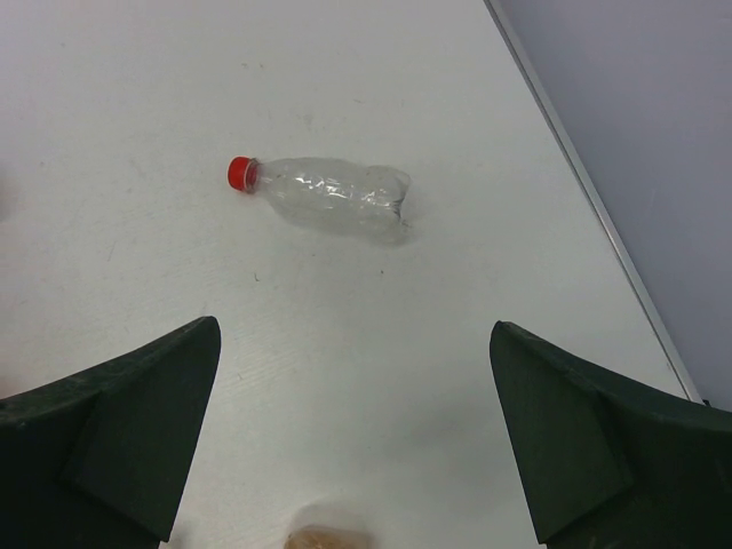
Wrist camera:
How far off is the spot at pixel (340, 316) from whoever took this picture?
Around 39.5 cm
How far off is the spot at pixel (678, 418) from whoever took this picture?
Around 6.8 cm
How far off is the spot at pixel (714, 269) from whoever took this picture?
Around 38.7 cm
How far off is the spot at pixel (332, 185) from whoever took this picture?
Around 36.6 cm
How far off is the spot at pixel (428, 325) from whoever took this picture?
Around 39.8 cm
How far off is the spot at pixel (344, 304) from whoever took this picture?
Around 39.8 cm
